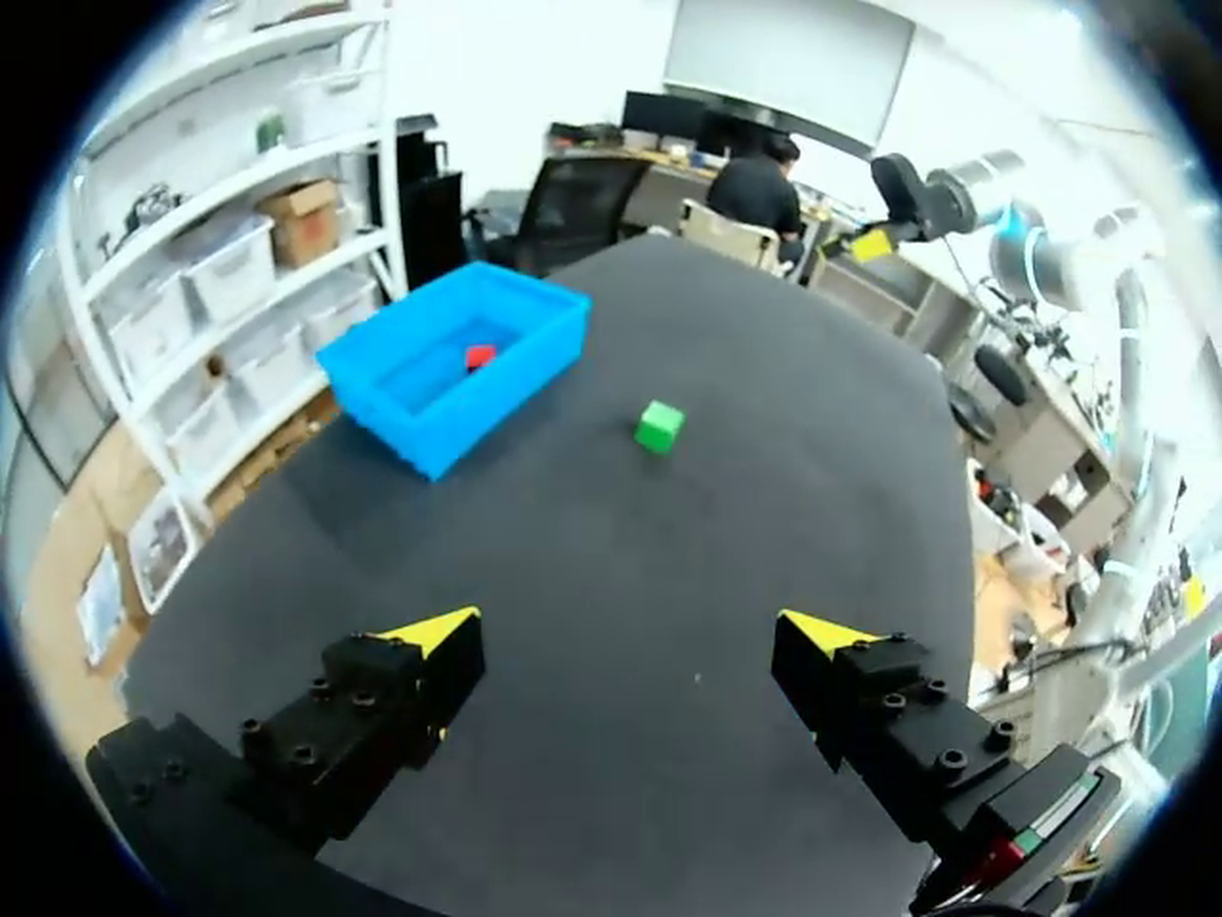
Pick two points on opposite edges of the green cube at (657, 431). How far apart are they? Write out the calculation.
Physical span ≈ 4.2 cm
Edges: (649, 450), (668, 406)
Apparent span = √((668 - 649)² + (450 - 406)²) = 48 px
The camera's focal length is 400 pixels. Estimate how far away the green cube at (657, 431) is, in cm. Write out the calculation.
Distance = focal length · physical span / apparent span = 400 · 4.2 / 48 = 35.0 cm
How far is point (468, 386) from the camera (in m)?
0.278
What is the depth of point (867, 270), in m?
2.173
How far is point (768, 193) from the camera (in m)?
1.417
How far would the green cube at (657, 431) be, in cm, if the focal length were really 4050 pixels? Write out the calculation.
Distance = focal length · physical span / apparent span = 4050 · 4.2 / 48 = 354.4 cm
